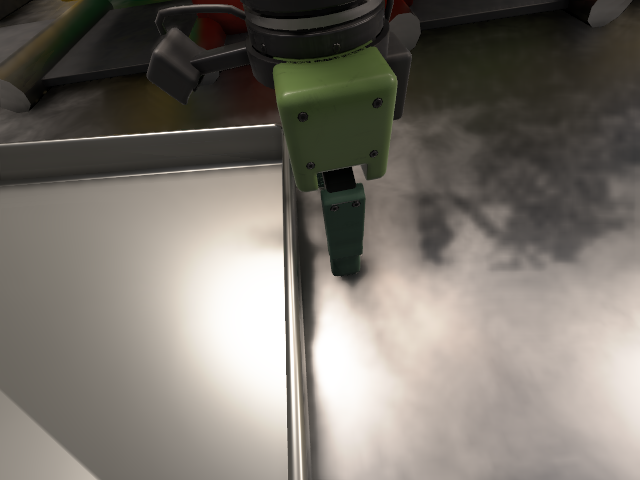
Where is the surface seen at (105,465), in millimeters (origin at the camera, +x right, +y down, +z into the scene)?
(-119, 126, 154)

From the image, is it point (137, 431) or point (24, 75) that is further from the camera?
point (24, 75)

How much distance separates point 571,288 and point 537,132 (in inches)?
7.36

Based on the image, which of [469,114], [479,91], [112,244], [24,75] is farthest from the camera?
[24,75]

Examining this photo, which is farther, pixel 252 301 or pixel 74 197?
pixel 74 197

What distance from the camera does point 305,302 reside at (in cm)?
21.5

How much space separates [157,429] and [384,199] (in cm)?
24.1

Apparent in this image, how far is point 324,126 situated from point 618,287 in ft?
0.792

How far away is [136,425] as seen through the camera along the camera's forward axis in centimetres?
16.5

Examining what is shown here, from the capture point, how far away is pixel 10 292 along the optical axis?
0.711 feet

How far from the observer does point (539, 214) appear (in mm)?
239

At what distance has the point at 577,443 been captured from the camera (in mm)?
153

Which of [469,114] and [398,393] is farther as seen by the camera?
[469,114]

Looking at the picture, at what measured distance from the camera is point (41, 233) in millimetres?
250

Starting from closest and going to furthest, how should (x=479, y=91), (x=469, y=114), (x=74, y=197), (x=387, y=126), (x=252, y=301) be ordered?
(x=387, y=126) < (x=252, y=301) < (x=74, y=197) < (x=469, y=114) < (x=479, y=91)

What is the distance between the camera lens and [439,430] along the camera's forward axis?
0.162 m

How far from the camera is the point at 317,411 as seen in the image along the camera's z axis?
173 millimetres

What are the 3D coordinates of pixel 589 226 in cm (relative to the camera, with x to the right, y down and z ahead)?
(22.2, -1.1, 22.8)

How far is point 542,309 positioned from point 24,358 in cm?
35.8

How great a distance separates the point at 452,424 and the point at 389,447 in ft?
0.130

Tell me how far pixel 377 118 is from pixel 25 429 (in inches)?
10.32

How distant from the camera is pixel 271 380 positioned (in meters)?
0.177

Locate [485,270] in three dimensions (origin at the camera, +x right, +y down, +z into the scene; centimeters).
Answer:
(12.8, 2.4, 21.5)
